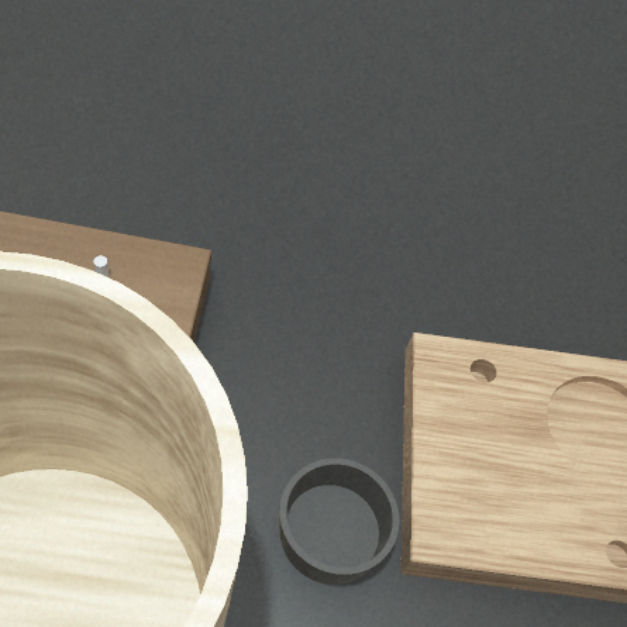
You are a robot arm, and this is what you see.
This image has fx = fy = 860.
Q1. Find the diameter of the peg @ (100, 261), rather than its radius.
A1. 4 millimetres

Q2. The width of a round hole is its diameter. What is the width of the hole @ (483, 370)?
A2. 9 millimetres

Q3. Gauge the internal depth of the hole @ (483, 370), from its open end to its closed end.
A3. 8 millimetres

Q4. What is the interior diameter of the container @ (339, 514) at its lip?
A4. 30 millimetres

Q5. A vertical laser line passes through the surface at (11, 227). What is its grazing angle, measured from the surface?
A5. 90 deg

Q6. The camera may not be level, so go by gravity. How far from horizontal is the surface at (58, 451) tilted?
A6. 89 deg

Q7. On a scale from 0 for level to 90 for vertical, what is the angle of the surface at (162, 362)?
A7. 90 deg

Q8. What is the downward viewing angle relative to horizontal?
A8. 56 deg

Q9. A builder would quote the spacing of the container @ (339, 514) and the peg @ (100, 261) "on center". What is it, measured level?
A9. 107 millimetres

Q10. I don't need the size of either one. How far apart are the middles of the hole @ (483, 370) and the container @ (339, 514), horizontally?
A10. 71 millimetres

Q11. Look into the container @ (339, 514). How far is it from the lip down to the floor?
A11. 13 millimetres

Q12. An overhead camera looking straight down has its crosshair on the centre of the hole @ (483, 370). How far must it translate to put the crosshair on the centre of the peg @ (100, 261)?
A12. 126 millimetres

